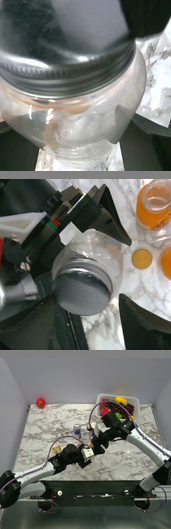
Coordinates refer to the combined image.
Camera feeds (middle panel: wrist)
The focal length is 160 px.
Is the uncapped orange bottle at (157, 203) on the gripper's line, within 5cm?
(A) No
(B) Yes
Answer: (A) No
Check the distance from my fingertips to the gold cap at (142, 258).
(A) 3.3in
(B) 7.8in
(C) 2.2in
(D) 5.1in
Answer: (B) 7.8in
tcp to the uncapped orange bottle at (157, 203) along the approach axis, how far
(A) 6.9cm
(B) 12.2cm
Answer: (B) 12.2cm
